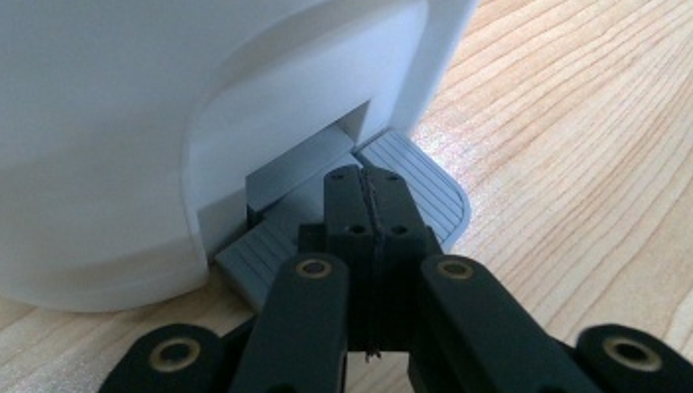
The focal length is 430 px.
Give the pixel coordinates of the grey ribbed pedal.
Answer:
(407, 176)

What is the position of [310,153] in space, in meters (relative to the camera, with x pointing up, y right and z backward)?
(0.012, -0.010, -0.116)

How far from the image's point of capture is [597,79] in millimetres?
186

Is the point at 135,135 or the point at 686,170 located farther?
the point at 686,170

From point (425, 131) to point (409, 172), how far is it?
33 millimetres

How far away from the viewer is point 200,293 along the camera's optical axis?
4.30 inches

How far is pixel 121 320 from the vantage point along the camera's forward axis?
0.337 feet

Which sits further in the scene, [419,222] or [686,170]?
[686,170]

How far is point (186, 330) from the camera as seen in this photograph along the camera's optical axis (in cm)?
6.3

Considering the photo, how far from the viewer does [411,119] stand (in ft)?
0.436

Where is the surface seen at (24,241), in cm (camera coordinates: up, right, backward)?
(-0.7, -5.1, -6.5)

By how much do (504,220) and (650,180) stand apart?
0.209 ft

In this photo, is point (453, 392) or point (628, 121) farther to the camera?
point (628, 121)

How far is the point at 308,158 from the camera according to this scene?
0.115m

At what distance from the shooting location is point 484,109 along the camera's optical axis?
0.540ft

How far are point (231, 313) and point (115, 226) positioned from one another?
46 millimetres

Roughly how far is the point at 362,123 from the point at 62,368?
95mm

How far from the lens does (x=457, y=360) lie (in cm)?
6.1
